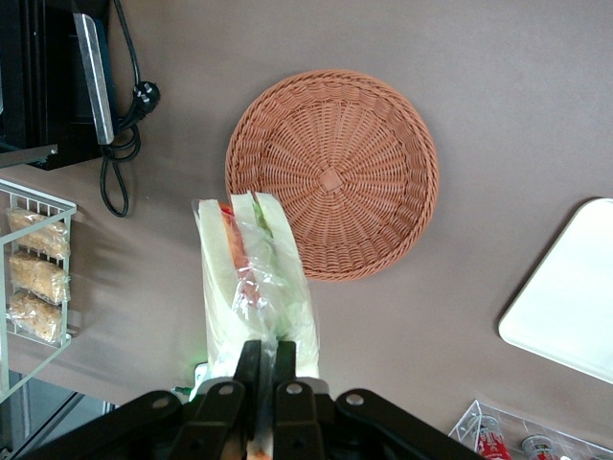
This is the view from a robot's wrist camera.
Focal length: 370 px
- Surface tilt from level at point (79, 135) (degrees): 89°
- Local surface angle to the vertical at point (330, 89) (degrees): 34°
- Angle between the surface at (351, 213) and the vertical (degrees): 87°
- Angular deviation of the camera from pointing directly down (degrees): 23°
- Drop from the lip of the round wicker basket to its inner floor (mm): 42 mm
